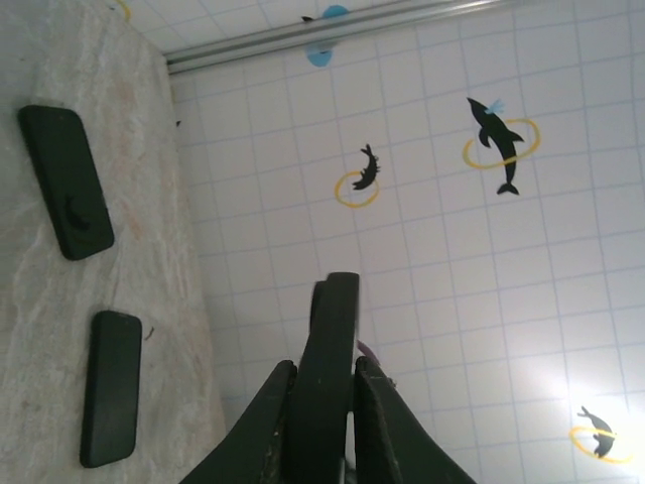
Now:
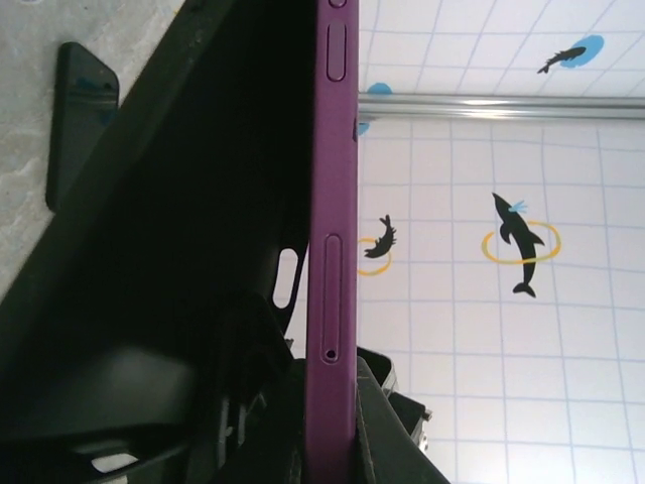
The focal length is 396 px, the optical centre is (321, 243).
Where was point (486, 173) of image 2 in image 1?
[459, 78]
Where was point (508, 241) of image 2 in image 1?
[488, 145]
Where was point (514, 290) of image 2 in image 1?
[498, 192]
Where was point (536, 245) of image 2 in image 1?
[516, 143]
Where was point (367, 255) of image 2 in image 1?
[355, 188]
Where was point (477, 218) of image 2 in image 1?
[455, 128]
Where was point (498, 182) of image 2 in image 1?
[472, 84]
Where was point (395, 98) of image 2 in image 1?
[352, 17]
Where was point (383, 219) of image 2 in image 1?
[364, 149]
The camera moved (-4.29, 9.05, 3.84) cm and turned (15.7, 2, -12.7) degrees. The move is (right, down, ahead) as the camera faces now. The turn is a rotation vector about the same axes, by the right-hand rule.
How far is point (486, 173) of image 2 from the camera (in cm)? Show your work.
Match in image 1: (459, 78)
Lens distortion: small
With the camera's turn undone = (459, 78) rotated by (-15.7, -2, 12.7) degrees = (455, 225)
Disparity in y = 225 - 173 = 52 px
Pixels from centre = 225 - 243 = -18 px
Depth = (focal length * move down - pixels from centre * move ahead) / disparity = (396 * 9.05 - (-18) * 3.84) / 52 = (3583.8 - (-69.12)) / 52 = 3652.92 / 52 = 70.2 cm
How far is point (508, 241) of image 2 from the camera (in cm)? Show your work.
Match in image 1: (488, 145)
Lens distortion: small
With the camera's turn undone = (488, 145) rotated by (-15.7, -2, 12.7) degrees = (474, 291)
Disparity in y = 291 - 241 = 50 px
Pixels from centre = 291 - 243 = 48 px
Depth = (focal length * move down - pixels from centre * move ahead) / disparity = (396 * 9.05 - 48 * 3.84) / 50 = (3583.8 - 184.32) / 50 = 3399.48 / 50 = 68.0 cm
